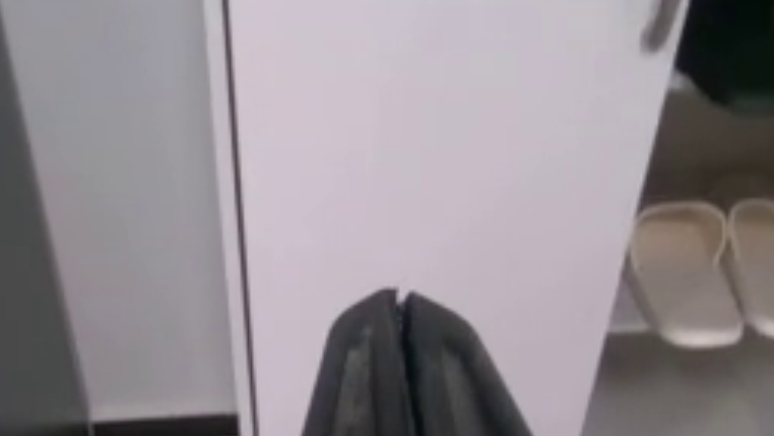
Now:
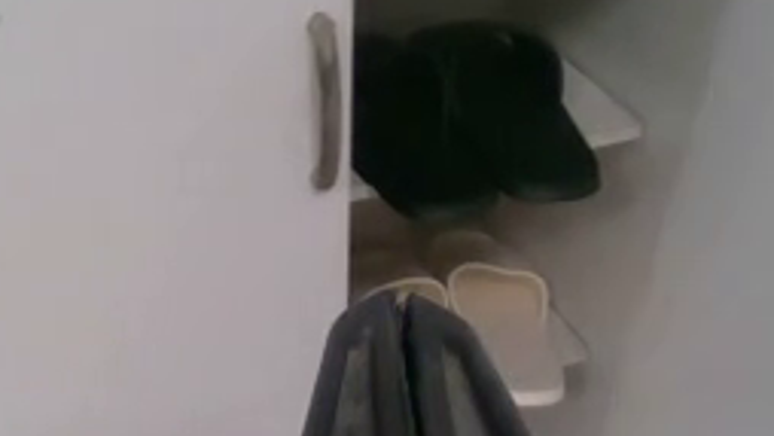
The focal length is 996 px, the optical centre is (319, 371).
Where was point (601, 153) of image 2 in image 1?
out of view
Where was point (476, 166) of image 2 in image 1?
out of view
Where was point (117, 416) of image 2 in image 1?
[412, 248]
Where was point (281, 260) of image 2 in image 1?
[598, 119]
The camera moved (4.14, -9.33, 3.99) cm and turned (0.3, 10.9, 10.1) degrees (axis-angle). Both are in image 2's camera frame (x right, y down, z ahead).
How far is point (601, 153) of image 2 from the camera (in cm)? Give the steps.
Same point in image 1: out of view, so can't triangulate
Depth by eye ≈ 68.4 cm
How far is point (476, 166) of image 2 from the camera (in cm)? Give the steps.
Same point in image 1: out of view, so can't triangulate
Depth by eye ≈ 60.4 cm
